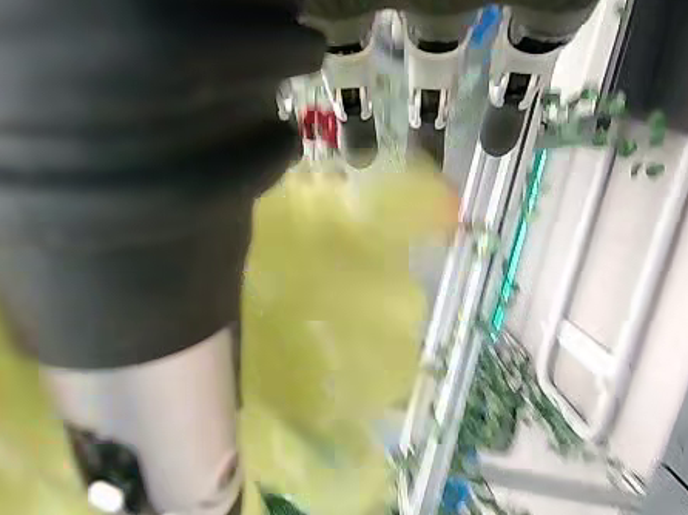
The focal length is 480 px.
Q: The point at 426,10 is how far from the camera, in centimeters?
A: 9.6 cm.
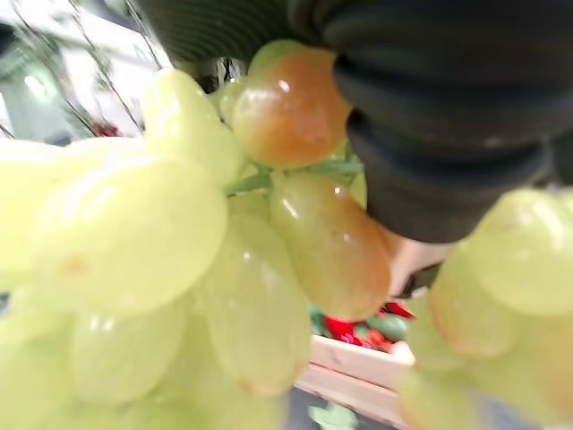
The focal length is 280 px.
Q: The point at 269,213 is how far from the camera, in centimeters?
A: 8.5 cm.
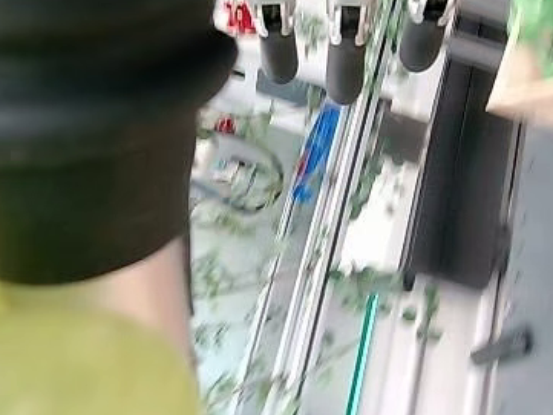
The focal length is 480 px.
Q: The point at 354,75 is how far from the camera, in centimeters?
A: 18.3 cm.
